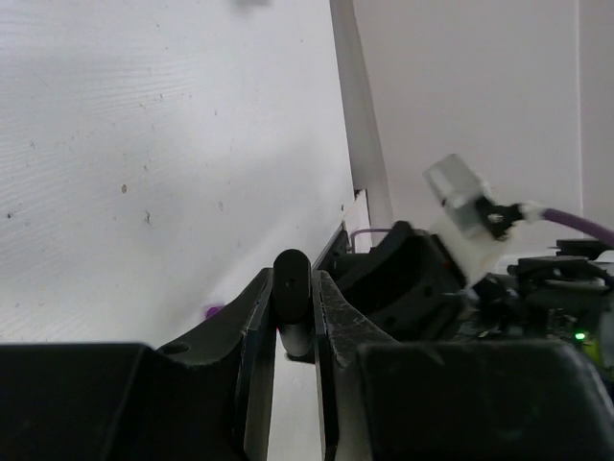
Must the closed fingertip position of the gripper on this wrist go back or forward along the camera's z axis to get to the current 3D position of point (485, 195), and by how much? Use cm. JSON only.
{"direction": "forward", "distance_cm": 6.6}

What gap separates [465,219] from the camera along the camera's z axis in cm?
22.1

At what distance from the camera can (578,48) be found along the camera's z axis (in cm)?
71.3

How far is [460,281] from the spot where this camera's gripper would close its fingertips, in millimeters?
139

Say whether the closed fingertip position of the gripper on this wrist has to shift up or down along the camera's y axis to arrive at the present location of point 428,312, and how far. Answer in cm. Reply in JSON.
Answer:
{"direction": "down", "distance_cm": 3.3}

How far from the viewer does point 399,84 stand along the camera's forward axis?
2.543 ft

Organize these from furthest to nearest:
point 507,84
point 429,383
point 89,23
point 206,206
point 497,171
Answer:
point 497,171
point 507,84
point 206,206
point 89,23
point 429,383

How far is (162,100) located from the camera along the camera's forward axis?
27.5cm

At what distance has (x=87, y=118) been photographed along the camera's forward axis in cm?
21.8

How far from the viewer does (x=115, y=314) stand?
233 mm

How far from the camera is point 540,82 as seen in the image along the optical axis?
743 mm

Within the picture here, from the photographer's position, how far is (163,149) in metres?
0.275

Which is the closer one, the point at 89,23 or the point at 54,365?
the point at 54,365

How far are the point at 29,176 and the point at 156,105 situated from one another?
109 mm

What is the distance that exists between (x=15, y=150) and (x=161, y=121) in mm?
107

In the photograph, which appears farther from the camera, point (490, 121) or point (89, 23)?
point (490, 121)

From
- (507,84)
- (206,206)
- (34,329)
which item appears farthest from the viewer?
(507,84)

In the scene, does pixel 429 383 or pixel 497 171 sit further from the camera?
pixel 497 171

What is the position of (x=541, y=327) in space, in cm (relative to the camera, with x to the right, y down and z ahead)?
(15.7, 6.2, 25.1)

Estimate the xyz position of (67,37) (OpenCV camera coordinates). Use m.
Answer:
(-0.135, -0.110, 0.206)

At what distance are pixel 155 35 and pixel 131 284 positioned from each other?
0.586 feet

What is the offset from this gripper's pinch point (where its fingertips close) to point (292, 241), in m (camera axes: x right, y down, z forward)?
(-0.017, -0.009, 0.343)

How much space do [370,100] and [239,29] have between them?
47.4 cm

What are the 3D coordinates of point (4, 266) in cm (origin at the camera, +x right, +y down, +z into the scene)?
(-14.5, 1.4, 17.6)

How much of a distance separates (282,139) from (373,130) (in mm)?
410

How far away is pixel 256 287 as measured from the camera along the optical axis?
0.391 feet

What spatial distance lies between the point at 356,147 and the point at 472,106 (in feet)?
0.831
